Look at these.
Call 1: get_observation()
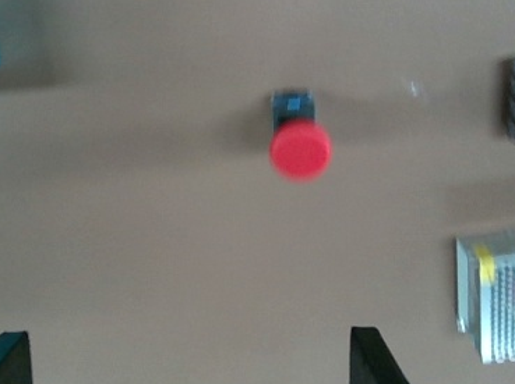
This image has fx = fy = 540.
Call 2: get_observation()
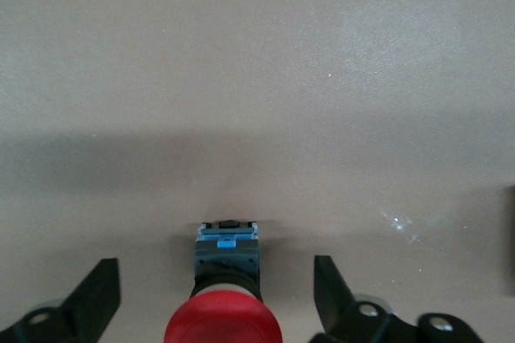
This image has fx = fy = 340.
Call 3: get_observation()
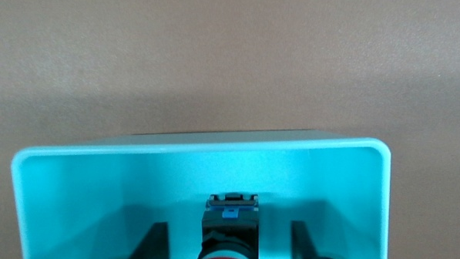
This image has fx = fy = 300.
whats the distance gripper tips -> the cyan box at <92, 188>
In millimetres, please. 77
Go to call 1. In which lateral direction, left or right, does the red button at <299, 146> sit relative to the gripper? right
